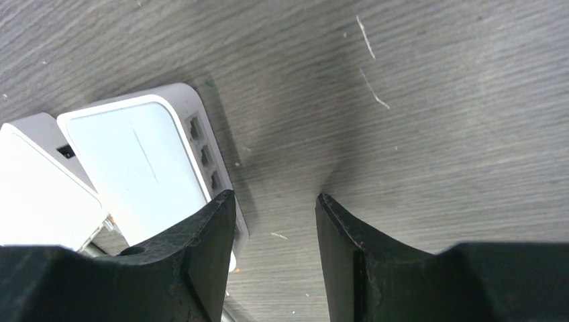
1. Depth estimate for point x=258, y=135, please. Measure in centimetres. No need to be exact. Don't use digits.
fourteen centimetres
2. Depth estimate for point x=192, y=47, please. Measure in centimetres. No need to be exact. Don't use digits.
thirteen centimetres
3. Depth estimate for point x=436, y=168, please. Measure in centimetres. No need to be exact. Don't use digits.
thirteen centimetres
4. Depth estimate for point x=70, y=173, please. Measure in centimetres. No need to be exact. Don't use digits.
sixteen centimetres
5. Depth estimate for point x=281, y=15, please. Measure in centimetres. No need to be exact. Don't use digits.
twelve centimetres
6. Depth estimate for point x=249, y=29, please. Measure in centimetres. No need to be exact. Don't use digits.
twelve centimetres
